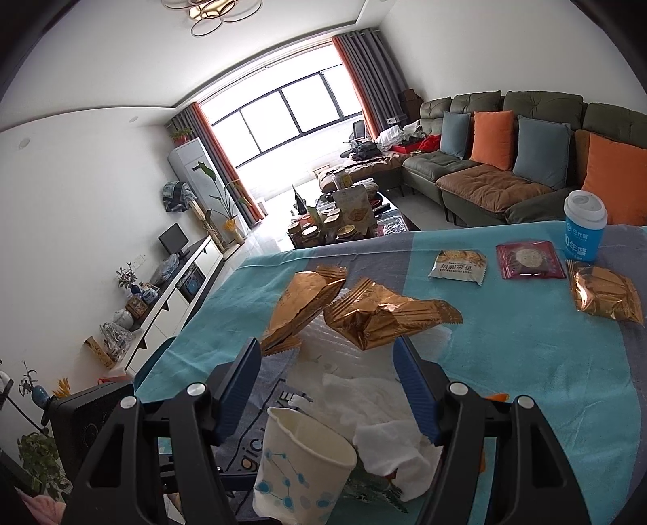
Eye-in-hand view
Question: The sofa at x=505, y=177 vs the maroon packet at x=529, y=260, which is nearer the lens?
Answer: the maroon packet

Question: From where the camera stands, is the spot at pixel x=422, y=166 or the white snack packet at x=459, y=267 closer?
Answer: the white snack packet at x=459, y=267

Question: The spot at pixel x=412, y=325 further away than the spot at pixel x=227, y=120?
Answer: no

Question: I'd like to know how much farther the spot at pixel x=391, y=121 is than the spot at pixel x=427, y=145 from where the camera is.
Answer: 87 centimeters

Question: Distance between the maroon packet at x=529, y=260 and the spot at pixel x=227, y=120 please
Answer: 516 centimeters

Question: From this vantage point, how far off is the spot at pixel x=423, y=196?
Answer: 221 centimeters

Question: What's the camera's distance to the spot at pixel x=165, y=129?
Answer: 279 centimeters

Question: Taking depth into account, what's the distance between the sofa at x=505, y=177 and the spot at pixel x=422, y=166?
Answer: 72 centimeters

